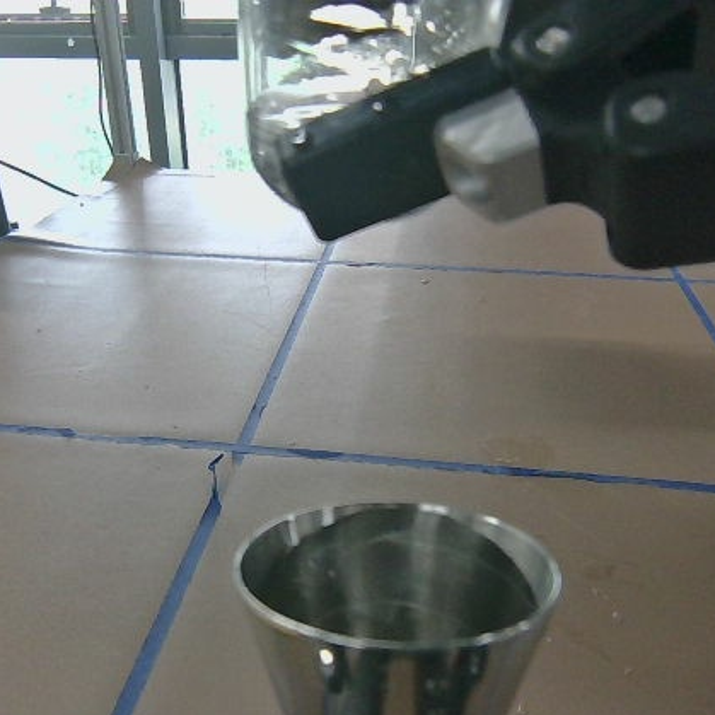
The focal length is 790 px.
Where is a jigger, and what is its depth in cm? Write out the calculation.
Pixel: (417, 661)
Edges: (265, 661), (528, 661)
Apparent span = 528 - 265 = 263 px
True span ≈ 5.8 cm
Distance = focal length × true span / apparent span = 790 × 5.8 / 263 = 17.4 cm
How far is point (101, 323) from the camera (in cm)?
78.0
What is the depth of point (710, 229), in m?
0.113
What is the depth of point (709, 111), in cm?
10.3
